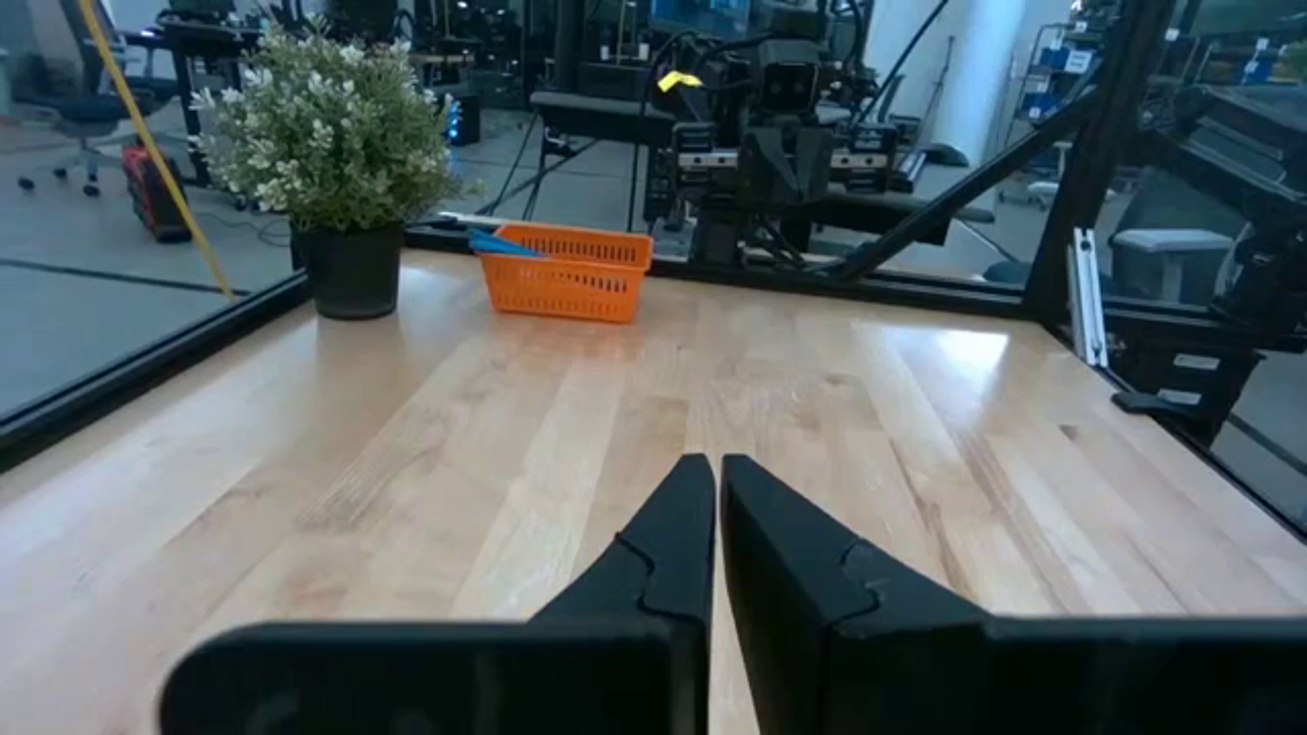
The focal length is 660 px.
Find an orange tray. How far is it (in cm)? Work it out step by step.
Position in the image: (578, 284)
Endpoints: (482, 264), (642, 279)
Apparent size = sqrt((642 - 482)^2 + (279 - 264)^2) = 161 px
Real size: about 14.2 cm
Depth = focal length * real size / apparent size = 660 * 14.2 / 161 = 58.2 cm
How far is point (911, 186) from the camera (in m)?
1.00
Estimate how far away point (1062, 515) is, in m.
0.40
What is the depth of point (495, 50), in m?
4.73
